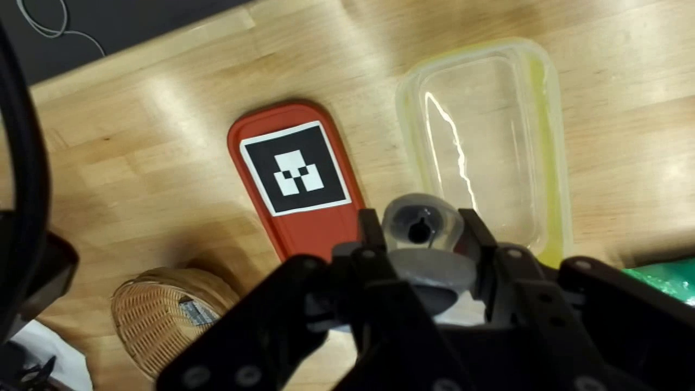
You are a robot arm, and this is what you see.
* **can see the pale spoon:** no
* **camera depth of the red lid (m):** 0.449
